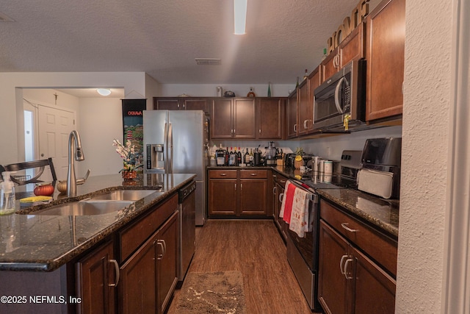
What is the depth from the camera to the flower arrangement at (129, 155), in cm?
210.7
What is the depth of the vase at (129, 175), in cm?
209.8
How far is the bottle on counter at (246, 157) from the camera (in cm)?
435.9
